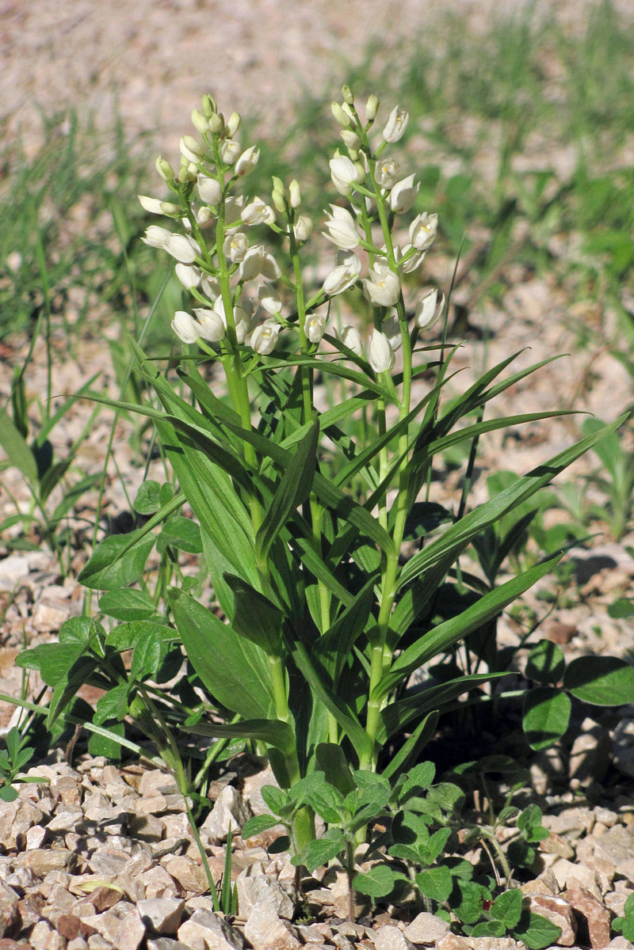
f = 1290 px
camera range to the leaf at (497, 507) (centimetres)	51.2
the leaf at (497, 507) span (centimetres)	11.1
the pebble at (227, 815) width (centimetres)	1.5
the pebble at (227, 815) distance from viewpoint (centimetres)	57.0
